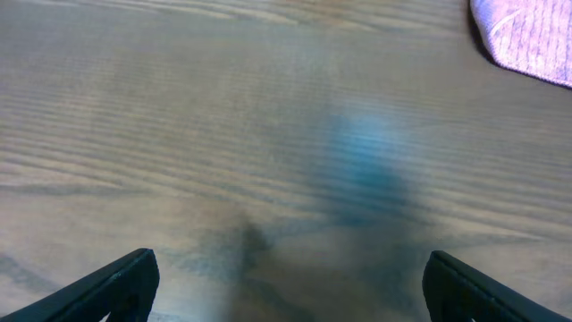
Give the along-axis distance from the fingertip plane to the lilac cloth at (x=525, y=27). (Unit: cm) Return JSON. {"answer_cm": 22.0}
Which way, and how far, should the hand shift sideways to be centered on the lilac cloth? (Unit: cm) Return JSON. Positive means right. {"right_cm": 21.7}
